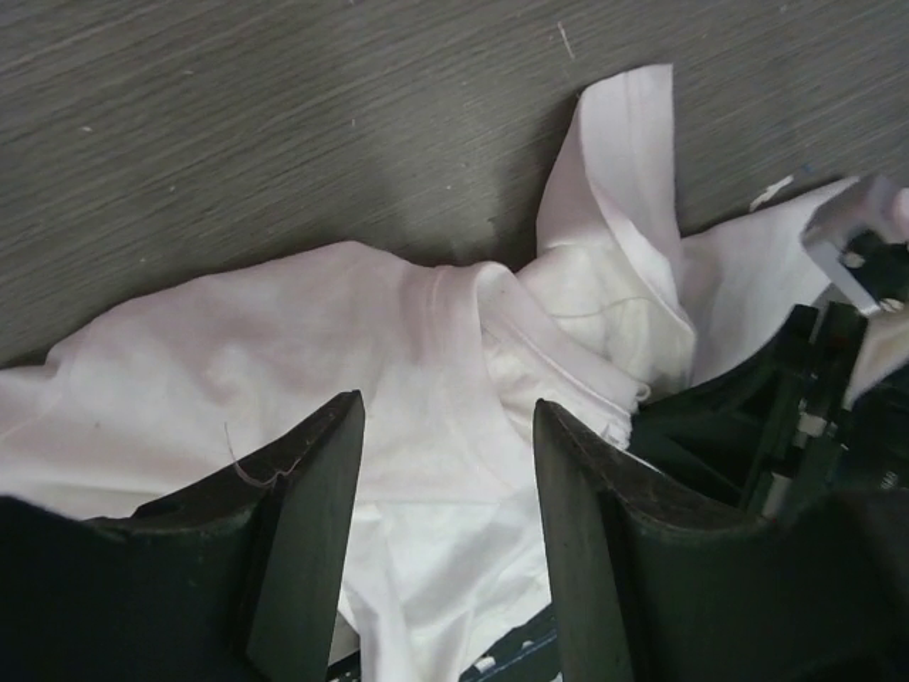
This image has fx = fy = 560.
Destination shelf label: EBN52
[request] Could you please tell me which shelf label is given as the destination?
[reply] The destination shelf label is EBN52.
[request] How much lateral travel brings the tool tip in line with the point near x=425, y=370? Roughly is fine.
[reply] Left 1 centimeter.
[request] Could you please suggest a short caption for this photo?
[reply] Robot grippers over pale cloth
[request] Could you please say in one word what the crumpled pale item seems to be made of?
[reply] Fabric
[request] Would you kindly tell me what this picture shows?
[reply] Dark gripper fingers are positioned over a crumpled, pale piece of cloth on a grey wood-grain surface, with another gripper at the right.
